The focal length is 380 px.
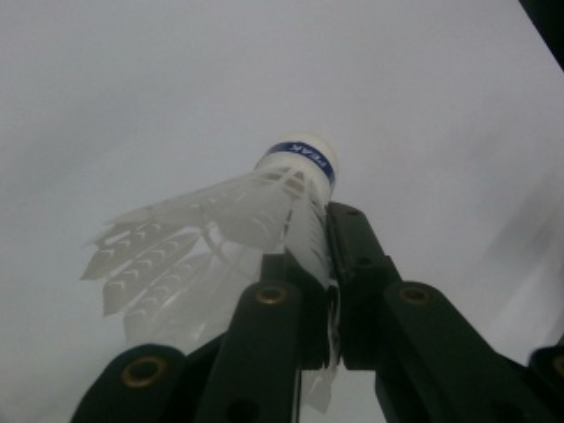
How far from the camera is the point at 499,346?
31.3cm

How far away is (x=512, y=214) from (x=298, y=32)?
24.6 cm

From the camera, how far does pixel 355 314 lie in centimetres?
7.6

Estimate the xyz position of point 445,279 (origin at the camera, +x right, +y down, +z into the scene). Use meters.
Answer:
(0.130, 0.054, 0.304)

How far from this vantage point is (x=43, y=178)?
0.702 feet

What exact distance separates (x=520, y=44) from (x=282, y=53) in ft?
0.896

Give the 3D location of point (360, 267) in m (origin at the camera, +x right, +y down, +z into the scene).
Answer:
(0.016, 0.011, 0.078)

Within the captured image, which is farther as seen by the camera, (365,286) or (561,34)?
(561,34)

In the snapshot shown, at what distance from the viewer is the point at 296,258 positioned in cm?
8.8

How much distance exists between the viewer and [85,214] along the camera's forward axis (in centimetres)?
21.9

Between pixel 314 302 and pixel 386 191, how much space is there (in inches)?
9.19

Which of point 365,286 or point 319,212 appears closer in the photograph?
point 365,286

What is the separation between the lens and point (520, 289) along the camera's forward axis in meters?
0.332

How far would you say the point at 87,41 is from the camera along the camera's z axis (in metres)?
0.235

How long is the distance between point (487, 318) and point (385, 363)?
290mm

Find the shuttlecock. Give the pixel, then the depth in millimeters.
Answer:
(263, 207), 96 millimeters

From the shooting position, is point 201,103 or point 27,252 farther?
point 201,103

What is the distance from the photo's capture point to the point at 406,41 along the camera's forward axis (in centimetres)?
33.5
